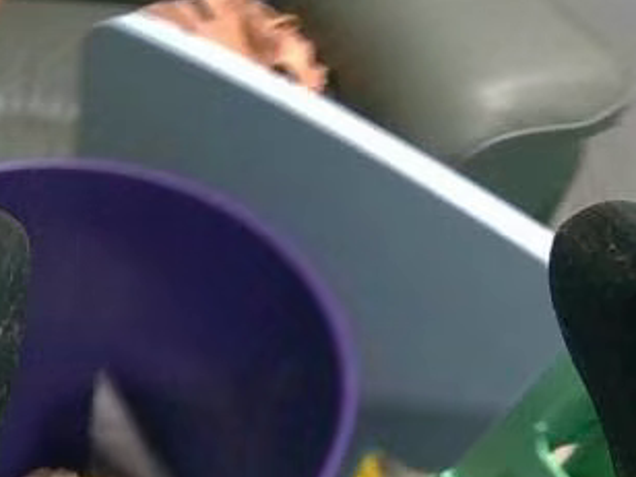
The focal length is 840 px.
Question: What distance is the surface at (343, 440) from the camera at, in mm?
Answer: 381

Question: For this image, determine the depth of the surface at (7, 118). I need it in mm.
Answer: 816

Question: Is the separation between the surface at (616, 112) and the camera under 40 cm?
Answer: No

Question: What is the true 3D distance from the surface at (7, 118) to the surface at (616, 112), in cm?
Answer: 60.2

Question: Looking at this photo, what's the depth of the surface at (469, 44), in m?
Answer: 0.847

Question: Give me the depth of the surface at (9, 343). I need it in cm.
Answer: 9.1

